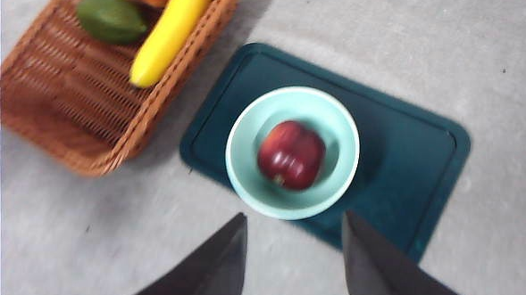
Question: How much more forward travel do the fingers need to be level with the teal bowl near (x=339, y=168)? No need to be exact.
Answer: About 23 centimeters

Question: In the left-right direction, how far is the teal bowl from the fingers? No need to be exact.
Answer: 4 centimeters right

